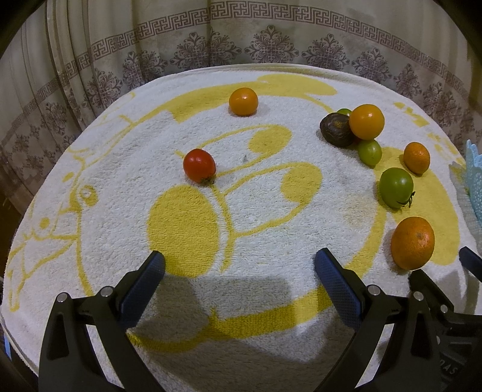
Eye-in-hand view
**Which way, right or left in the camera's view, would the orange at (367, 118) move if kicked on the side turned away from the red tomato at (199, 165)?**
left

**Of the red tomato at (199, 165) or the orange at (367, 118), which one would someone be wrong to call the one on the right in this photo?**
the red tomato

